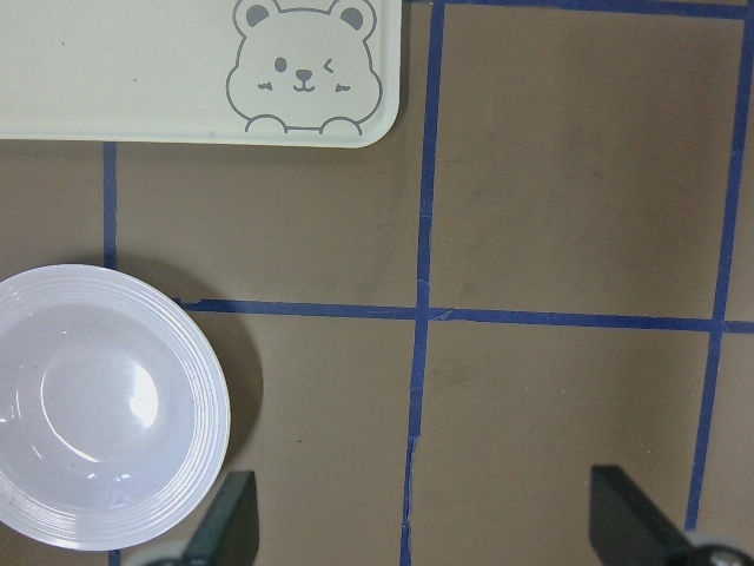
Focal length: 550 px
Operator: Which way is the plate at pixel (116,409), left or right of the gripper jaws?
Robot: left
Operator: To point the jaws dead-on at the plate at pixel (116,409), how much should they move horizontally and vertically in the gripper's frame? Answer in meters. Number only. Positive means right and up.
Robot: (-0.223, -0.074)
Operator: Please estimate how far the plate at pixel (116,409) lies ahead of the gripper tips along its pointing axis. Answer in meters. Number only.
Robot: 0.270
